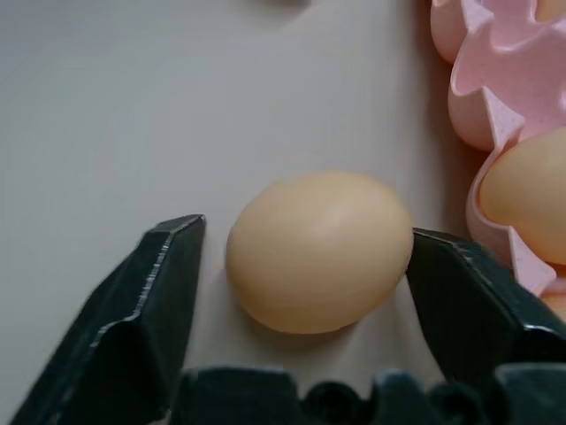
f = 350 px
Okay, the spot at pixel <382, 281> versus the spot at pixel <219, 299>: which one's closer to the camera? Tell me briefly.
The spot at pixel <382, 281>, by the look of it.
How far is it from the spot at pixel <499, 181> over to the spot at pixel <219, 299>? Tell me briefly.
approx 83 mm
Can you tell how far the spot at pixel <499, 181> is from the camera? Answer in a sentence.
The spot at pixel <499, 181> sits about 94 mm away.
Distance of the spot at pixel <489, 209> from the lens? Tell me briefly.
Looks like 94 mm.
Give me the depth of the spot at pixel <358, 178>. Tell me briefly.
Roughly 85 mm from the viewpoint.
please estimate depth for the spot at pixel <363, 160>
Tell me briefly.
Roughly 127 mm.
